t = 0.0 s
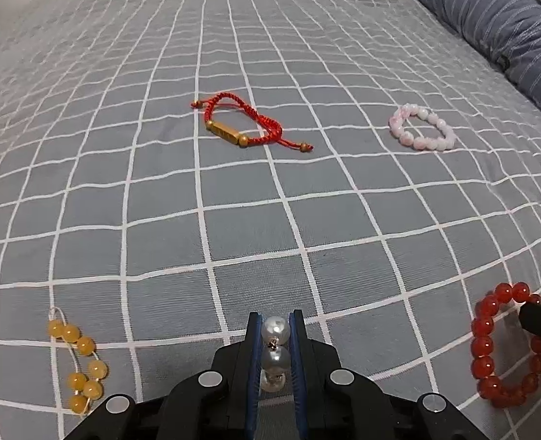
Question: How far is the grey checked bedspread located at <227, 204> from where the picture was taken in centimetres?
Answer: 17.6cm

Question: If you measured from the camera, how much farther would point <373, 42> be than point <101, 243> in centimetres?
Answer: 26.6cm

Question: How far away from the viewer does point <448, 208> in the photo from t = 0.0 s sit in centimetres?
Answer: 19.0cm

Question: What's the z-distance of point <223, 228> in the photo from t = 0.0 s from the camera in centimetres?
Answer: 16.5cm

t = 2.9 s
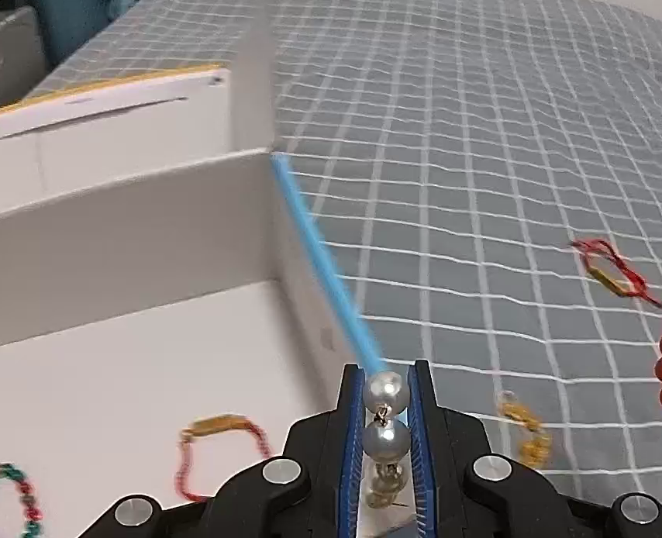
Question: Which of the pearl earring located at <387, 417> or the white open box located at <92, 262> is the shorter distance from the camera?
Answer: the pearl earring

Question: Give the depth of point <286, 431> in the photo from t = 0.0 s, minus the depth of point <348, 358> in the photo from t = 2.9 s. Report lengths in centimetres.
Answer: -10.5cm

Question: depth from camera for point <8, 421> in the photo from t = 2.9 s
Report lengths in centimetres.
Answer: 27.5cm

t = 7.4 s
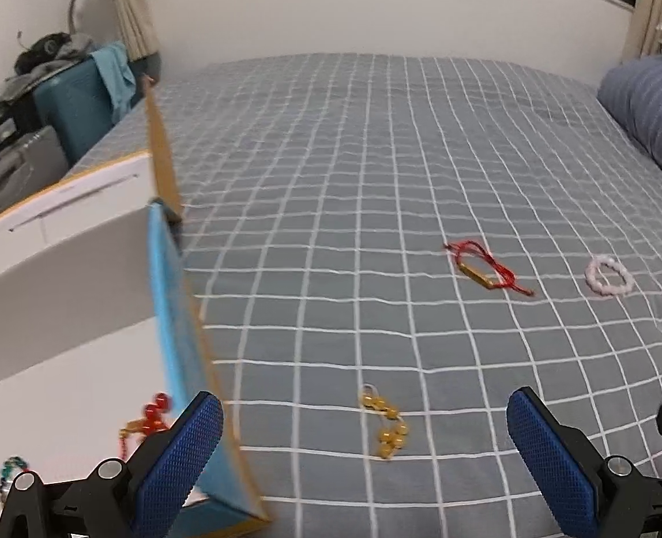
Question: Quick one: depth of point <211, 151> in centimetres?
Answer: 62.6cm

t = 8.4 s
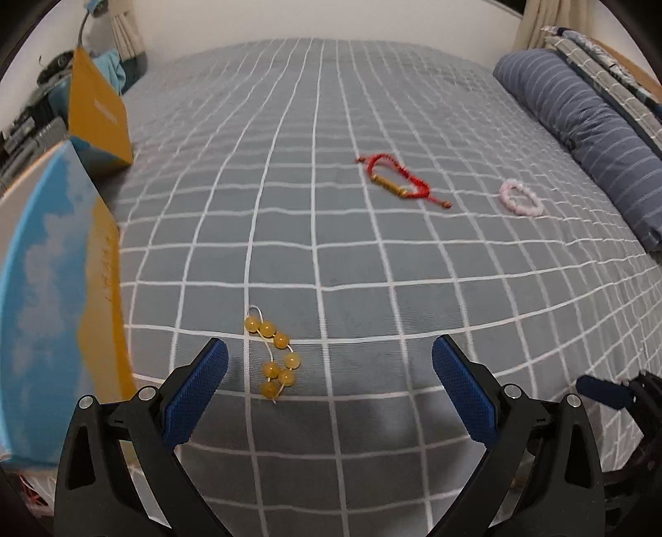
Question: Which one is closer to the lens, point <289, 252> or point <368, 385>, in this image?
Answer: point <368, 385>

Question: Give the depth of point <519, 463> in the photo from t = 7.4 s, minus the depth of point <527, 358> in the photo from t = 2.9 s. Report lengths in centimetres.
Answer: -12.2cm

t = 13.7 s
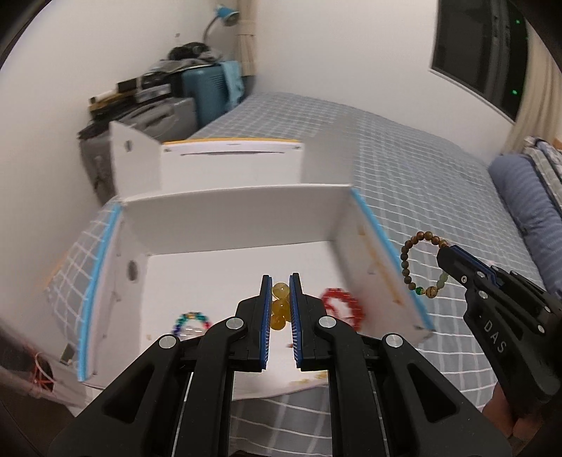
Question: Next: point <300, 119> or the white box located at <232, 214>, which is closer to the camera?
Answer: the white box located at <232, 214>

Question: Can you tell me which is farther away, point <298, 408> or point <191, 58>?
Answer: point <191, 58>

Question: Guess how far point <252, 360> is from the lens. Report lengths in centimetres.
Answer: 6.1cm

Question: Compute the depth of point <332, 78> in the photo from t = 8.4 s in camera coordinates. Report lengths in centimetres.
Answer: 47.5cm

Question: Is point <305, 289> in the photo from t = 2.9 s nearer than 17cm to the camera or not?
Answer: nope

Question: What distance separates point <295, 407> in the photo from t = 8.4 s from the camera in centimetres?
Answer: 12.9cm

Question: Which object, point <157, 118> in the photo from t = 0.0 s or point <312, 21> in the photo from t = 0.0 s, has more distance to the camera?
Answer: point <312, 21> in the photo from t = 0.0 s

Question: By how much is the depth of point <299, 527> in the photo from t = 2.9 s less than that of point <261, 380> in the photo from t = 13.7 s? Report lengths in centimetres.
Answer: 14.6cm

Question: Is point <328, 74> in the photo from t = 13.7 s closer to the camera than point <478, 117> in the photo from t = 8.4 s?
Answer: nope

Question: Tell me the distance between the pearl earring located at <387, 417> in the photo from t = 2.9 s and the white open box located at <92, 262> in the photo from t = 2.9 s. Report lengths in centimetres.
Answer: 26.0cm

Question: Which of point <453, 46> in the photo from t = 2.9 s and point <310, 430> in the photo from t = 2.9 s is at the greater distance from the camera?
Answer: point <453, 46> in the photo from t = 2.9 s

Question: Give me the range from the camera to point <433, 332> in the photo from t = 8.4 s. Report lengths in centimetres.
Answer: 15.3cm

